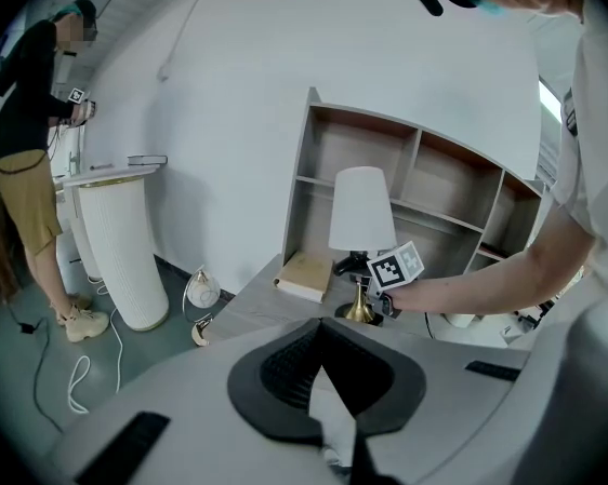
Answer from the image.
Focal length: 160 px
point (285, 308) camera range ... 44 centimeters
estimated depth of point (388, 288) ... 27 centimeters
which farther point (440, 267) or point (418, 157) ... Point (440, 267)
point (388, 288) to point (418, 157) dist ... 48 centimeters
